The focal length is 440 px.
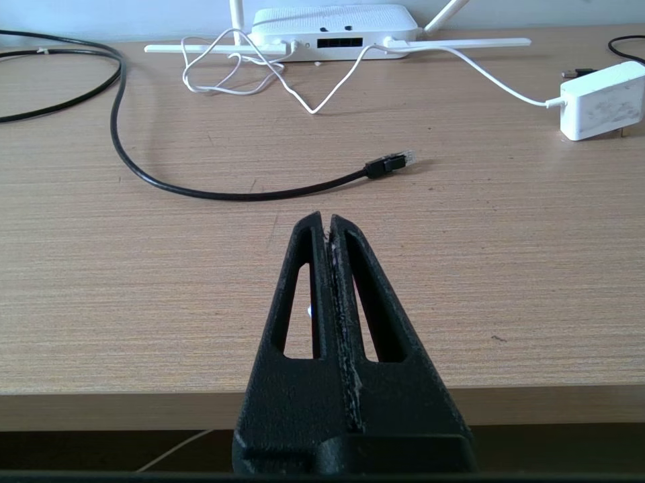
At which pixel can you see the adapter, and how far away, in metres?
(603, 100), 0.370 metres

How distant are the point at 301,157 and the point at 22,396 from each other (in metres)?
0.254

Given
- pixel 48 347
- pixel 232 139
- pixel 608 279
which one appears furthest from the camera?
pixel 232 139

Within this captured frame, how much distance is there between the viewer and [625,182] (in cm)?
34.7

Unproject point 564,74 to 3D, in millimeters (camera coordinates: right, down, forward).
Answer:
(265, -184, 501)

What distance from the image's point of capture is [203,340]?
0.228 m

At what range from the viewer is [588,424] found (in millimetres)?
240

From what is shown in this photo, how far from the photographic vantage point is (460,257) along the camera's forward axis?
0.279 metres

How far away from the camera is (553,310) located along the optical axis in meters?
0.249

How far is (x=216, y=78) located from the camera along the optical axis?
1.583 ft

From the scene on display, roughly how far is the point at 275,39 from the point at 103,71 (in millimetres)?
207

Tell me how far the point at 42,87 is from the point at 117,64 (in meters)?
0.091

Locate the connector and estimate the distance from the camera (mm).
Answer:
[390, 163], 340 mm

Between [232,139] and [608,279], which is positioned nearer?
[608,279]

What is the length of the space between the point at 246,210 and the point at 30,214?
15.9 centimetres

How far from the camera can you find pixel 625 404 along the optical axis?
228 mm

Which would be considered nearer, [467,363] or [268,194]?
[467,363]

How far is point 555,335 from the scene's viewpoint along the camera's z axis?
0.778 feet

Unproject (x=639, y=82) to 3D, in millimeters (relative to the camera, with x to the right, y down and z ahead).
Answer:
(248, -125, 361)
